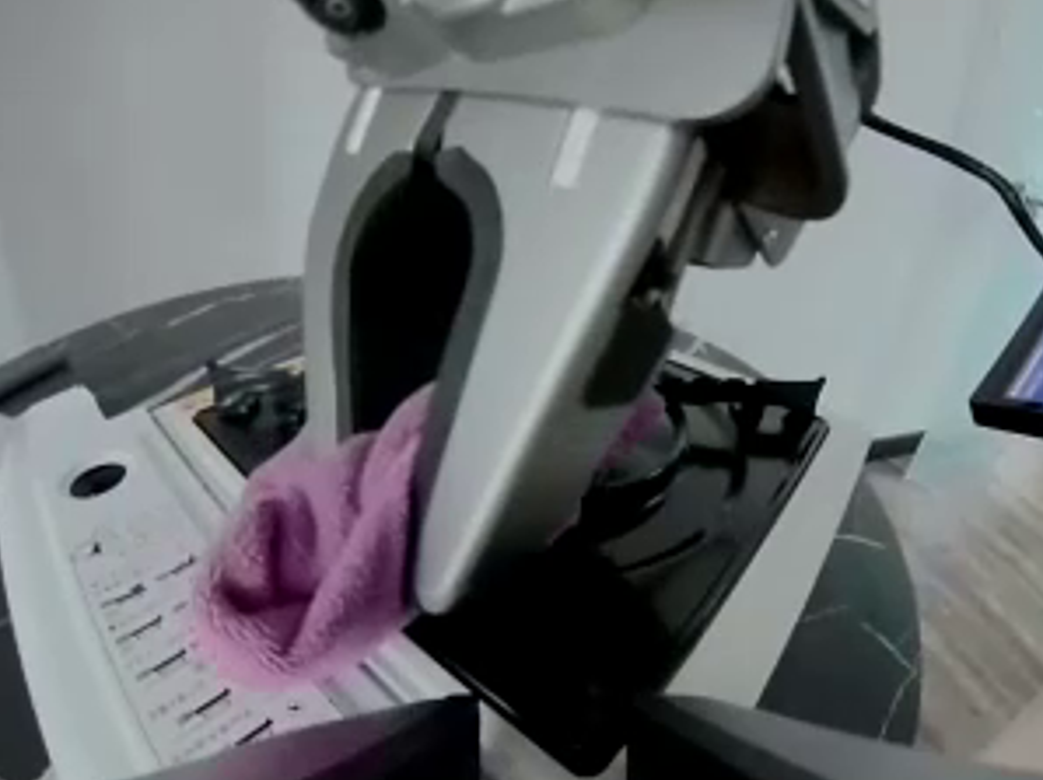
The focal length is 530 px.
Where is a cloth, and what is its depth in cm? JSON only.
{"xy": [309, 585], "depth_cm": 10.7}
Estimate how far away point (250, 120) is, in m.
0.715
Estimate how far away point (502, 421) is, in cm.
10.5
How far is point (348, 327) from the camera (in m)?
0.128
